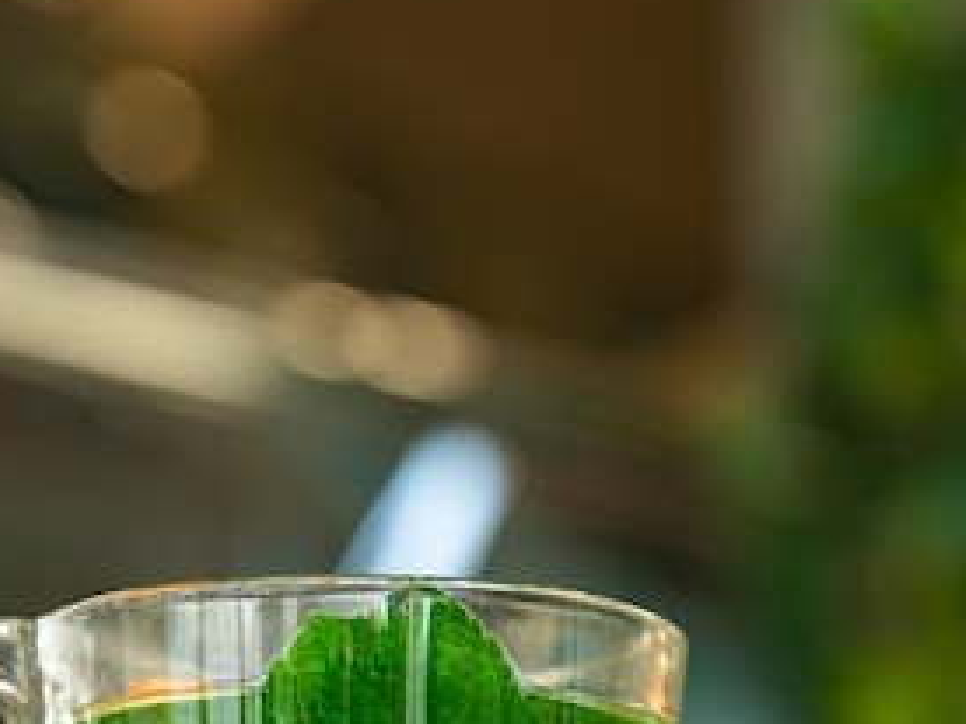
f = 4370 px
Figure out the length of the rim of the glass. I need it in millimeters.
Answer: About 74 mm
